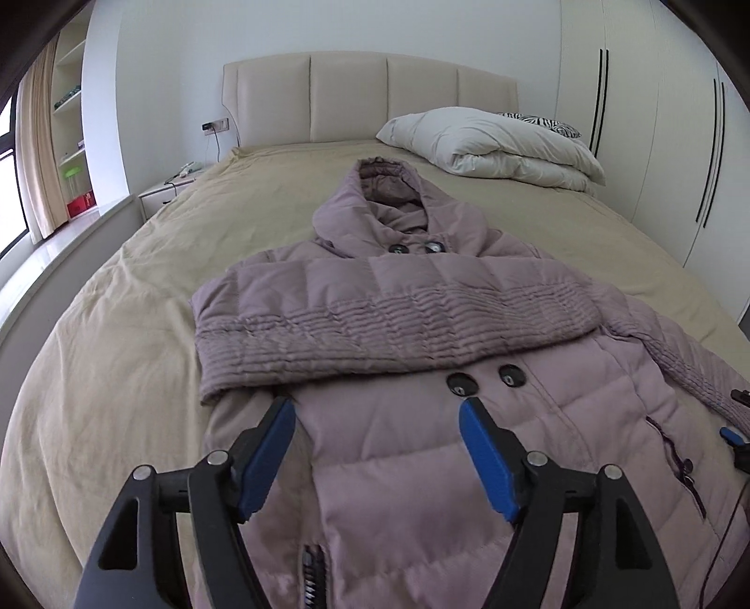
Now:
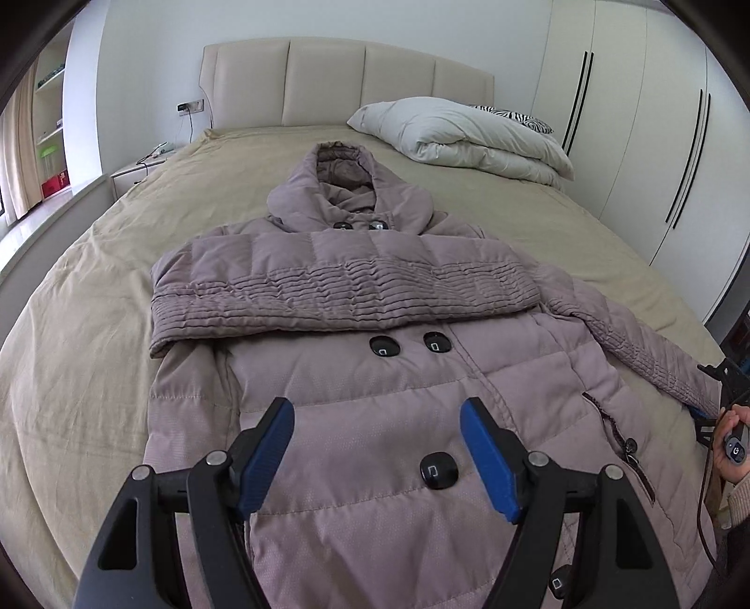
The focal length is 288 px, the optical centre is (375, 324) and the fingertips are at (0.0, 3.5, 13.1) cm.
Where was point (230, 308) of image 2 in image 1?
[293, 351]
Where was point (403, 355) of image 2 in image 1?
[482, 394]
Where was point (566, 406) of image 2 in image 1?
[634, 433]
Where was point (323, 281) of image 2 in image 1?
[391, 314]
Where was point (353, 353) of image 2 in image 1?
[433, 395]
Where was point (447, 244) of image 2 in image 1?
[509, 267]
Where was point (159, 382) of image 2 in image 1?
[214, 433]
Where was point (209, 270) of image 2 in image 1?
[260, 302]
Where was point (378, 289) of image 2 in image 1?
[452, 322]
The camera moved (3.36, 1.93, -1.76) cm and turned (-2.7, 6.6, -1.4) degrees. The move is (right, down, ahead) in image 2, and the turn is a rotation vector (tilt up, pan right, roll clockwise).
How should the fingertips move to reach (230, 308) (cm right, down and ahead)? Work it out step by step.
Match in image 1: (293, 351)
Lens distortion: small
With the camera's turn undone = (293, 351) rotated by (2.7, -6.6, 1.4) degrees = (256, 336)
Shift in y = 336 - 308 = 28 px
Pixels from centre = 336 - 324 = 12 px
Depth = (focal length · move down - pixels from centre · move ahead) / shift = (288 · 1.93 - 12 · (-1.76)) / 28 = (555.84 - (-21.12)) / 28 = 576.96 / 28 = 20.6 cm
Right of the camera ≈ -11.4 cm
Down from the camera ≈ -1.3 cm
Offset = (right, down, depth) - fingertips = (-11.4, -1.3, 20.6) - (0.0, 3.5, 13.1) = (-11.4, -4.8, 7.5) cm
Between the fingers? no
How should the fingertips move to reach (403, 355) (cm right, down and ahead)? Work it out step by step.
Match in image 1: (482, 394)
Lens distortion: too large to triangulate
Depth by eye ≈ 22.7 cm
Right of the camera = (x - centre x) · depth / focal length = (403 - 375) · 22.7 / 288 = 2.2 cm
Down from the camera = (y - centre y) · depth / focal length = (355 - 324) · 22.7 / 288 = 2.4 cm
Offset = (right, down, depth) - fingertips = (2.2, 2.4, 22.7) - (0.0, 3.5, 13.1) = (2.2, -1.1, 9.6) cm
Between the fingers? no
